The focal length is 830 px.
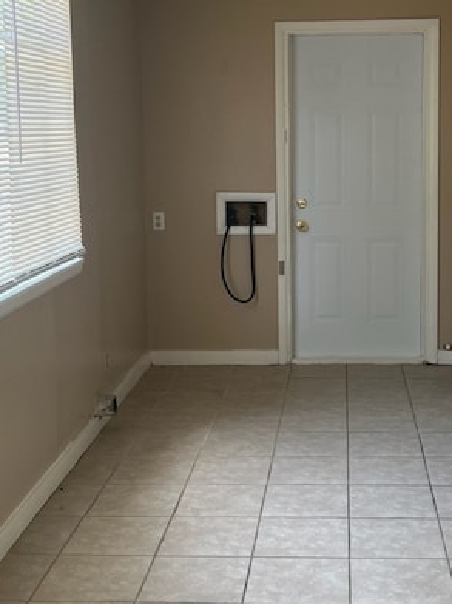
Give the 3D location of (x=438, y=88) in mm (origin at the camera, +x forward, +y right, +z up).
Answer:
(4596, 1230, 1231)

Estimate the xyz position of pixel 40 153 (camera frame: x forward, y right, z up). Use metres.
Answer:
(3.27, -0.73, 0.59)

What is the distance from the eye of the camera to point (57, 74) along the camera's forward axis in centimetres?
344

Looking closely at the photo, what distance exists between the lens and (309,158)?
4.82m

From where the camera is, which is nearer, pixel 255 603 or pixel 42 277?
pixel 255 603

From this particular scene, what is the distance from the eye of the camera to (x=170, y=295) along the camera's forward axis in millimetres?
5052

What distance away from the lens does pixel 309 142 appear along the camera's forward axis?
15.7 feet

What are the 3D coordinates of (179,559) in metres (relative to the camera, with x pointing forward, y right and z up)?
(2.93, -0.15, -0.86)

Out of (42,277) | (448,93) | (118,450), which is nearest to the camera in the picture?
(42,277)

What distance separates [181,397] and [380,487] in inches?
58.3

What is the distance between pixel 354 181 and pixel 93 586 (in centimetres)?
285

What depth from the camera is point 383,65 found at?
465cm

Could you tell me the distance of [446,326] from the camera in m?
4.91

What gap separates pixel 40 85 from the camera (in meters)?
3.25

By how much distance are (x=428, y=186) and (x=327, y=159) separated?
61 centimetres

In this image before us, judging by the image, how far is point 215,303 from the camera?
5.03m

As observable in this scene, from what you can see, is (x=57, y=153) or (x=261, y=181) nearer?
(x=57, y=153)

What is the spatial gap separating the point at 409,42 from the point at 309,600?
3.21 m

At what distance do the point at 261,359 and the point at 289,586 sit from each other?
241cm

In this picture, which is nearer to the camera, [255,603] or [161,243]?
[255,603]

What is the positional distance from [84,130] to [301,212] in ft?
5.17

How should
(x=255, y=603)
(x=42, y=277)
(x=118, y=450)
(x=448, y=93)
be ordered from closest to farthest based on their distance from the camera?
(x=255, y=603) → (x=42, y=277) → (x=118, y=450) → (x=448, y=93)

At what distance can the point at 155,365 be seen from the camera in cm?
513
